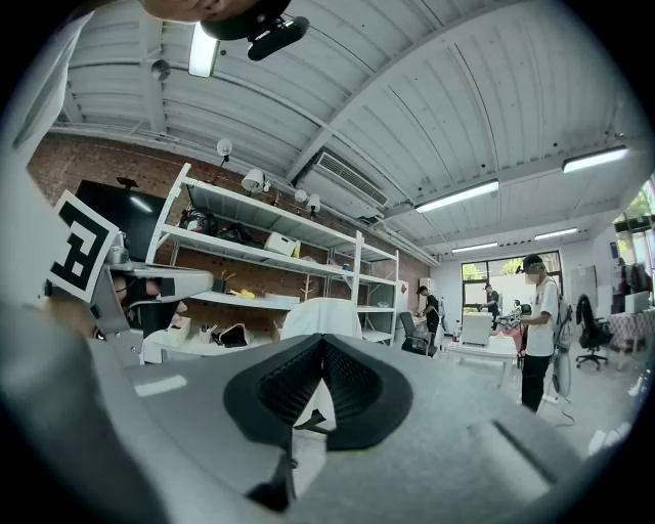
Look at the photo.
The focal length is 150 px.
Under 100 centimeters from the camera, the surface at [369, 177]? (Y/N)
N
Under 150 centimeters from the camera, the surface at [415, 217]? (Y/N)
N
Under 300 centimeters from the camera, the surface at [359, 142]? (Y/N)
Y
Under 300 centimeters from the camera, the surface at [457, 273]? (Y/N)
N
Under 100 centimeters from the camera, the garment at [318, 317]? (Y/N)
Y
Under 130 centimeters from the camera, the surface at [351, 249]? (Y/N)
N
